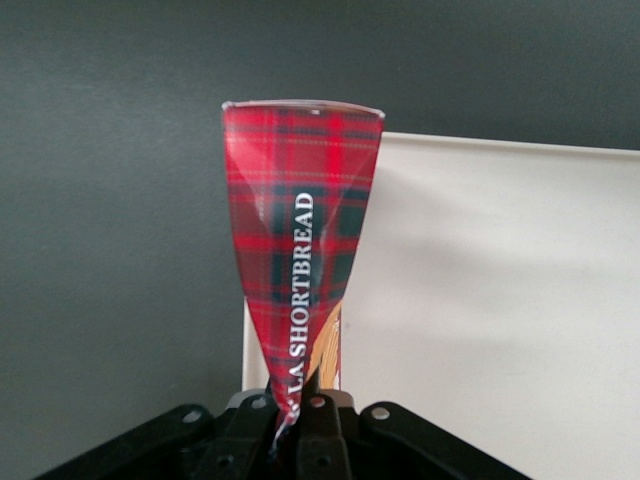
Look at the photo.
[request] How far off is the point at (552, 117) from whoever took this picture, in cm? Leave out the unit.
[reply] 25.5
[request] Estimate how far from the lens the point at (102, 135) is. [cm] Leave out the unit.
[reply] 24.4
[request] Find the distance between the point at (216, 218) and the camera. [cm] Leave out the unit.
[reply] 25.5
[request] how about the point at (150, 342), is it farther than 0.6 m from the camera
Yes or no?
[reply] no
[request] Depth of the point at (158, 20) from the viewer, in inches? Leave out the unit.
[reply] 9.3
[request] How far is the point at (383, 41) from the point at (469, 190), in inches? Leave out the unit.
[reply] 4.4
